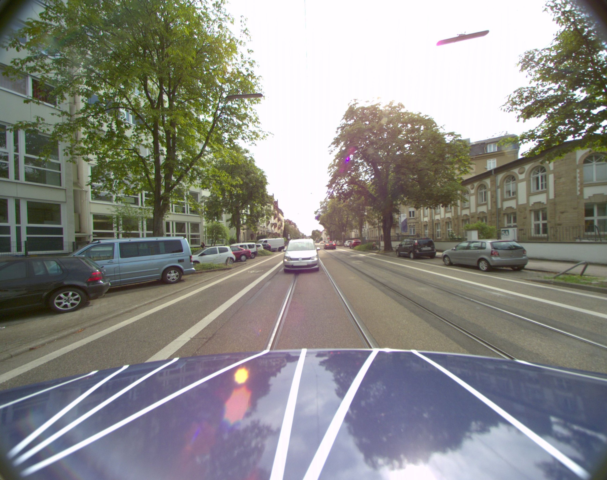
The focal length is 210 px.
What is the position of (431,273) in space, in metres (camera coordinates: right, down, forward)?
(5.99, 1.45, 10.10)

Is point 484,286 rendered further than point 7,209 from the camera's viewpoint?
No

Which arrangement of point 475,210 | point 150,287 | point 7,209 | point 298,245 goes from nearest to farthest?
point 150,287 → point 298,245 → point 7,209 → point 475,210

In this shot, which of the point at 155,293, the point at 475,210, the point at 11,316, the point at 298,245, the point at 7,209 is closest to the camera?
the point at 11,316

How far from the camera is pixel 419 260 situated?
1585cm

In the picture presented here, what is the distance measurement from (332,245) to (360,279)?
27079mm

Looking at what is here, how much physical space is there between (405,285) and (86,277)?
9.54 meters

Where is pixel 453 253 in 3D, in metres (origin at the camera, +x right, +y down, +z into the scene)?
(8.08, 0.60, 11.62)

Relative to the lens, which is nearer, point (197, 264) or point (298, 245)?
point (298, 245)

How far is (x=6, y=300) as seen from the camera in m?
4.71

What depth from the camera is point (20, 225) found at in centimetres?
1234

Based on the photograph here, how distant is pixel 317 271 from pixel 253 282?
339 cm

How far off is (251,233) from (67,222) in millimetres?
34064

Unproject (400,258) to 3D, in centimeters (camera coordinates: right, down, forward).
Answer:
(808, 139, 1797)

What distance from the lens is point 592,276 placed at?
782 cm

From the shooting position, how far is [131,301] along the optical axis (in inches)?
263

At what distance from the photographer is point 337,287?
753 cm

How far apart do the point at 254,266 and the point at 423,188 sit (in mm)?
15578

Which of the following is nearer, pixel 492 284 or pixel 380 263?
pixel 492 284

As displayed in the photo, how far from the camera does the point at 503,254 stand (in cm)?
908

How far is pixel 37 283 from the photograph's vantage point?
5.80 m

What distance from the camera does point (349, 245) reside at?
4743cm

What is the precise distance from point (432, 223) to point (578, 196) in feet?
55.5
